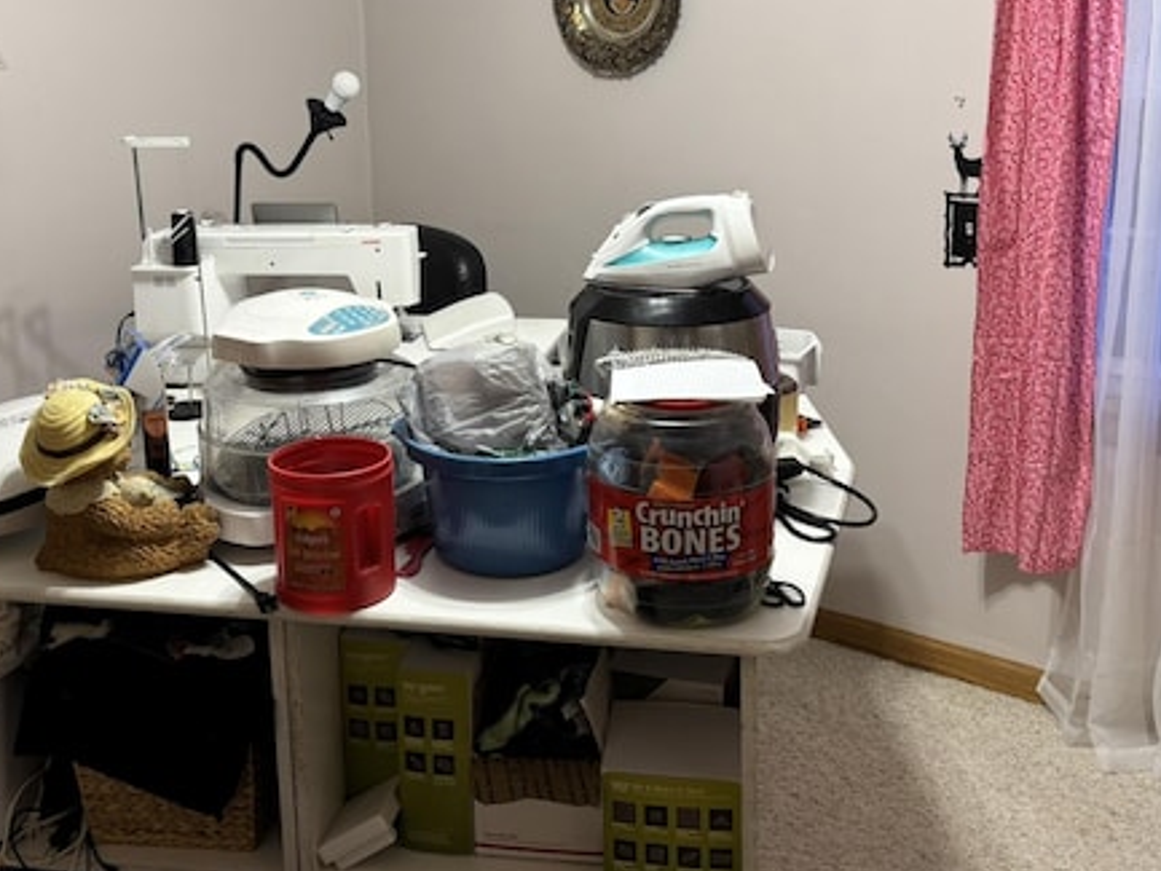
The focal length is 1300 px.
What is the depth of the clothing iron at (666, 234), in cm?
204.7
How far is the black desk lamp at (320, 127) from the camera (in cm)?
263.5
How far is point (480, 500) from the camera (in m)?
1.669
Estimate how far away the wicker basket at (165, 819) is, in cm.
187.8
